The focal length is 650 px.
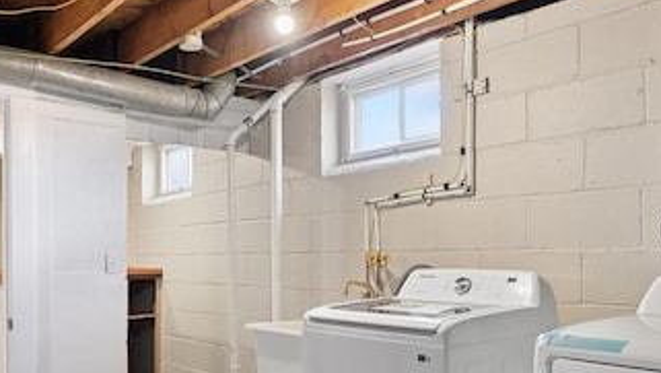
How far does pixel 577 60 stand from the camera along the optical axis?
97.6 inches

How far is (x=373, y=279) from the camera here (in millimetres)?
3142

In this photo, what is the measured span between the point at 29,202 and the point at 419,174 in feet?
6.09

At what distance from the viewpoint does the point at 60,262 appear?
3146 mm

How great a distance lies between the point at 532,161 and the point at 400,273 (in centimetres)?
82

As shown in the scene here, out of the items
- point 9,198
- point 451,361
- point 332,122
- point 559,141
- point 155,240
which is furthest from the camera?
point 155,240

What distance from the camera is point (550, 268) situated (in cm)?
248

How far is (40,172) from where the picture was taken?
3.12 meters

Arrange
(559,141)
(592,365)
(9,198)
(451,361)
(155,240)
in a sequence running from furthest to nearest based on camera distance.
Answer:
(155,240) → (9,198) → (559,141) → (451,361) → (592,365)

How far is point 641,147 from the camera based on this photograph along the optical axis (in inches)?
89.5

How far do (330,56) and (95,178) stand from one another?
1.36 meters

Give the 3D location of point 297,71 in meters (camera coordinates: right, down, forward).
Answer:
(-0.18, -0.62, 3.59)

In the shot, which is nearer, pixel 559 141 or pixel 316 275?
pixel 559 141

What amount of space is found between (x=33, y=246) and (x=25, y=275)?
0.14 meters

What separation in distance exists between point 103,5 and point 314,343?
5.06 feet

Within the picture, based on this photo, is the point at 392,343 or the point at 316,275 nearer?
the point at 392,343

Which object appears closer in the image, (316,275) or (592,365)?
(592,365)

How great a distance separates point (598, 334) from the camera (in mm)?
1586

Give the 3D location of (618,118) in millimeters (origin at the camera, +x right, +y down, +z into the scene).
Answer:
(1009, -230, 2343)

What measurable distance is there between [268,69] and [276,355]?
5.38ft

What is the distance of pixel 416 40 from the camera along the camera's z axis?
3.05 m

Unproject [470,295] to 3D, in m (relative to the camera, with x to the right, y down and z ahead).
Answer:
(0.52, 0.41, 2.42)

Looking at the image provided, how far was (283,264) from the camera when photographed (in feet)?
12.1
